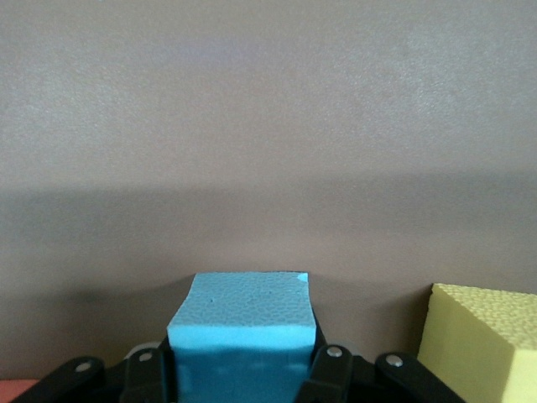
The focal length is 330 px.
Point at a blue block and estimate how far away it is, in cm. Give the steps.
Location: (241, 332)
Edge pixels: (169, 337), (315, 337)
Size in pixels = 315 - 169 = 146 px
Actual size ≈ 5.4 cm
Distance = focal length · actual size / size in pixels = 330 · 5.4 / 146 = 12.2 cm
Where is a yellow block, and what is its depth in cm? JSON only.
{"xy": [478, 346], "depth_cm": 14.2}
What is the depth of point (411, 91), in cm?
16.0
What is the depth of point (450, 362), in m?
0.16
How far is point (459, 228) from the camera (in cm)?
17.3
